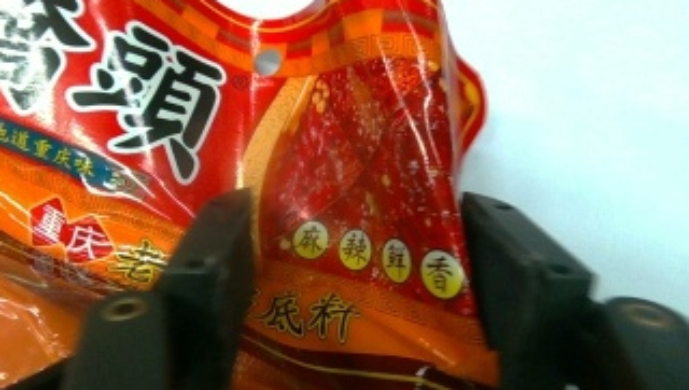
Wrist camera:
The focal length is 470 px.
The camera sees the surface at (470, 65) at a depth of fourteen centimetres.
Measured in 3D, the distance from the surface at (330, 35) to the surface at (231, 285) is five centimetres.
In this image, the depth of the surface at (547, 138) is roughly thirteen centimetres.
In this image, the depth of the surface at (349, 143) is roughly eight centimetres.
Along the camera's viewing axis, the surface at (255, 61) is nine centimetres out.
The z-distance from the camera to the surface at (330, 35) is nine centimetres.
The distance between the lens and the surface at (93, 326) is six centimetres.
